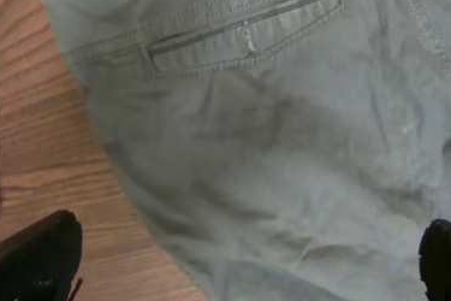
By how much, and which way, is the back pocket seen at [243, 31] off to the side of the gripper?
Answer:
0.7 cm left.
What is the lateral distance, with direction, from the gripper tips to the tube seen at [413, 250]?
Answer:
Not in view.
